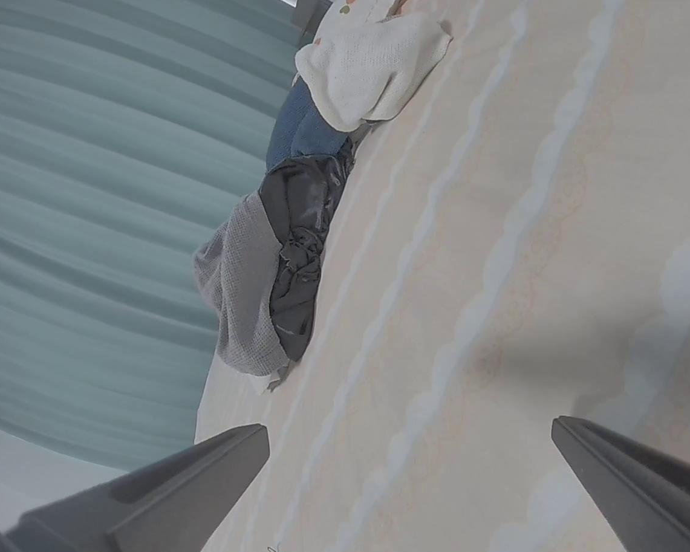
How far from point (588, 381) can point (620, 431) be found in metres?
0.02

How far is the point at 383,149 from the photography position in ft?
1.00

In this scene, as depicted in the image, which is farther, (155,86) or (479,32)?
(155,86)

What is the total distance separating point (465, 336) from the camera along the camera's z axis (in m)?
0.14

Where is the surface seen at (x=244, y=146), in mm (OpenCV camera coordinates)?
(-485, -598, 1406)

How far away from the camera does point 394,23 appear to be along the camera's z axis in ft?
0.83

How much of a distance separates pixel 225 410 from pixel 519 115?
811 millimetres

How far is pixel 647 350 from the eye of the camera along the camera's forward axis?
0.07 meters

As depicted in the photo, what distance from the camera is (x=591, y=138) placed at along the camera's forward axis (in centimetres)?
9.9

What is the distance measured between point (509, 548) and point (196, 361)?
2055mm

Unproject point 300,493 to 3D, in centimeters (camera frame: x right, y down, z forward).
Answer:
(-4.6, 19.1, 24.7)

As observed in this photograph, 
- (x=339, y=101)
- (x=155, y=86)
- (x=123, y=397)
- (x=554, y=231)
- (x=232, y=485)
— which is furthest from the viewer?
(x=123, y=397)

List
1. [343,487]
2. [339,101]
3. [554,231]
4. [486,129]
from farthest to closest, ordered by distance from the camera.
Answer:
[339,101], [343,487], [486,129], [554,231]

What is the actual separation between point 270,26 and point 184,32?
384 mm

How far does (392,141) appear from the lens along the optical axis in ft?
0.96

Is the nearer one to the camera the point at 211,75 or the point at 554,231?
the point at 554,231

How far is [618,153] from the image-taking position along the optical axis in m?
0.09

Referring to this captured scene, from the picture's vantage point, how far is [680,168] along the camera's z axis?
64 mm

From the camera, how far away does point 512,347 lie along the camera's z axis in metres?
0.11

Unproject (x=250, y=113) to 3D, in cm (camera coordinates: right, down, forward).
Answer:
(-45.6, -74.0, 134.8)

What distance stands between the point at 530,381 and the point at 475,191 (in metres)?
0.11

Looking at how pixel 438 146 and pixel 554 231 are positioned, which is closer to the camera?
pixel 554 231

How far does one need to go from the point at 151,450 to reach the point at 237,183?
6.846 ft
